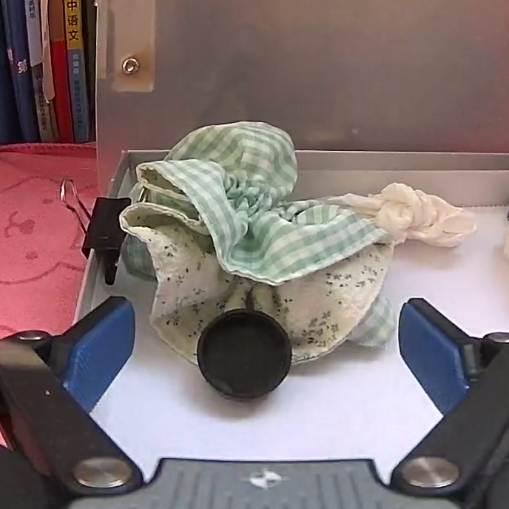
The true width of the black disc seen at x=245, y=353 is 1.3 inches.
